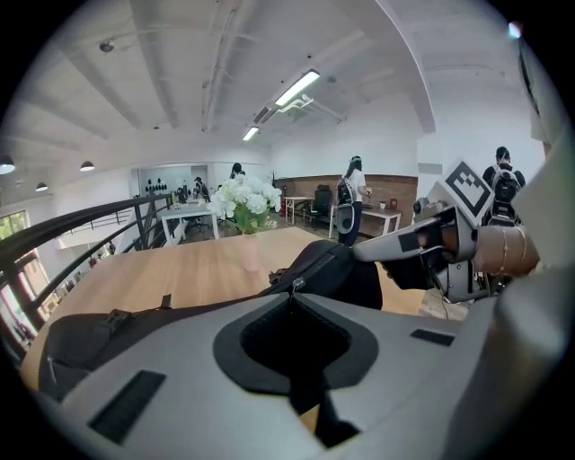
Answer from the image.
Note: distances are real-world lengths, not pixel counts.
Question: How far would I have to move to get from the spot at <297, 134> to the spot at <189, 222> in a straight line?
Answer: 420 cm

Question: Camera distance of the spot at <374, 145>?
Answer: 224 cm

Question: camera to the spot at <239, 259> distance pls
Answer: 50 cm

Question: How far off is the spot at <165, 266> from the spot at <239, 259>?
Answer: 29 cm

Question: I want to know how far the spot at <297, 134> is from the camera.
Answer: 384 cm

